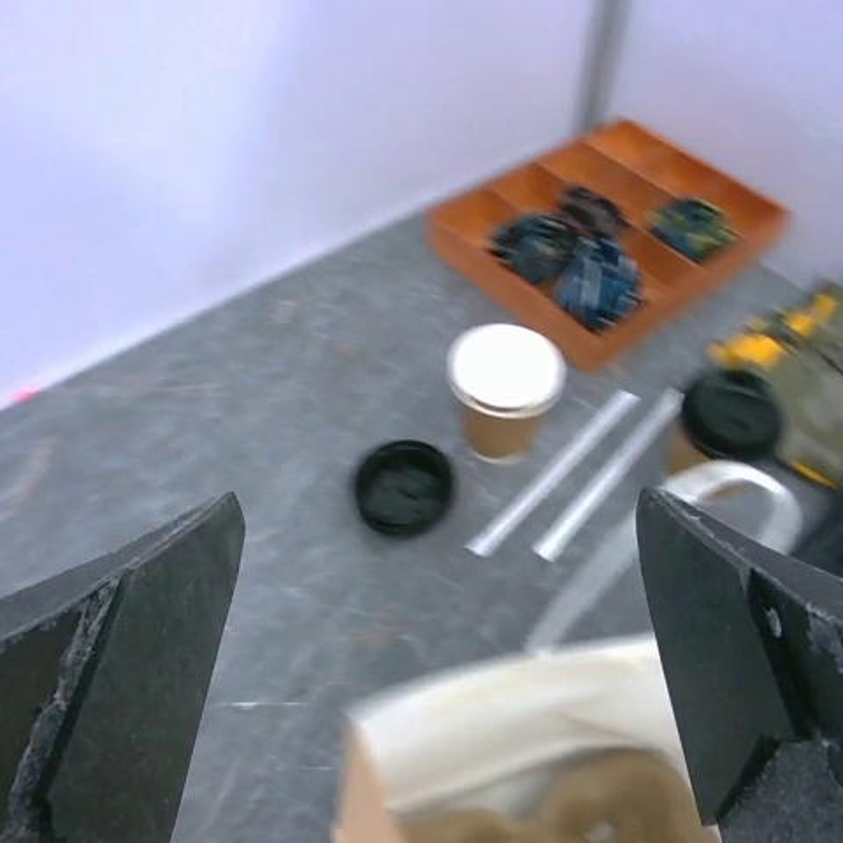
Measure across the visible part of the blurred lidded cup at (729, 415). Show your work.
Physical size ≈ 8.1 cm
Opposite edges: (676, 424), (777, 408)
Size in pixels = √((777 − 676)² + (424 − 408)²) = 102 px
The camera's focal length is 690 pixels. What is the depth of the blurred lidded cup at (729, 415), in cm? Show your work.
Distance from the camera = focal length × physical size ÷ size in pixels = 690 × 8.1 ÷ 102 = 54.8 cm
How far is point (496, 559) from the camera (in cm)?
58.0
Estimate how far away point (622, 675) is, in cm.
26.7
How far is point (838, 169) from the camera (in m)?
0.752
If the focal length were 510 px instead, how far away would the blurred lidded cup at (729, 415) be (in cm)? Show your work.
Distance from the camera = focal length × physical size ÷ size in pixels = 510 × 8.1 ÷ 102 = 40.5 cm
